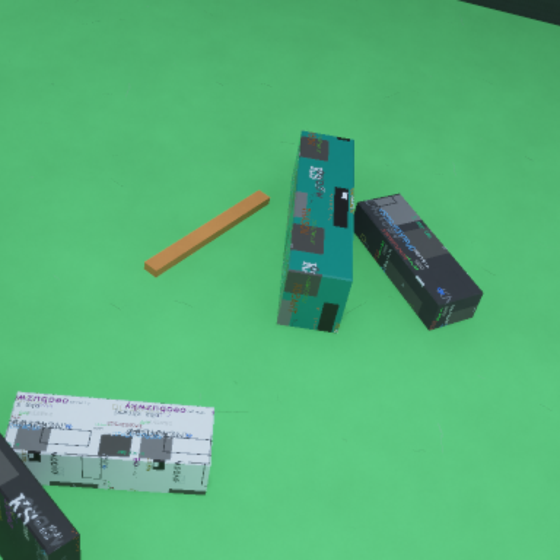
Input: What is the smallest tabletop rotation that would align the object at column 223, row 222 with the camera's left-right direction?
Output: 51°
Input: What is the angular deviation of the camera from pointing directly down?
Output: 46°
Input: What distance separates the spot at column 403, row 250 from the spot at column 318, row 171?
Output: 69 millimetres
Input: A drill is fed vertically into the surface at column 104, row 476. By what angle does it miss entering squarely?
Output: 90°
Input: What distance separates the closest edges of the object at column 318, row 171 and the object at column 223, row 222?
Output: 13 millimetres
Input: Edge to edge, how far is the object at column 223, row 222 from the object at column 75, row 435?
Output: 106 millimetres
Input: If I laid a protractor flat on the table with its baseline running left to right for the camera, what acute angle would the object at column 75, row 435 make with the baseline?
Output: 0°
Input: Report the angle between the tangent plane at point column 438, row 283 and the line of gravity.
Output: 90°
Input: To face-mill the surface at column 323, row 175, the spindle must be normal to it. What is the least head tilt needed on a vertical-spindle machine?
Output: 0°
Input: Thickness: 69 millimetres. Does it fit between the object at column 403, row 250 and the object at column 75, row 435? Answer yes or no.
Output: yes
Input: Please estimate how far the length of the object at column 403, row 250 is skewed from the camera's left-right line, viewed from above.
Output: 64°
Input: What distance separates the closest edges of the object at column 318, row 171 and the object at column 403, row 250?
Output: 6 millimetres
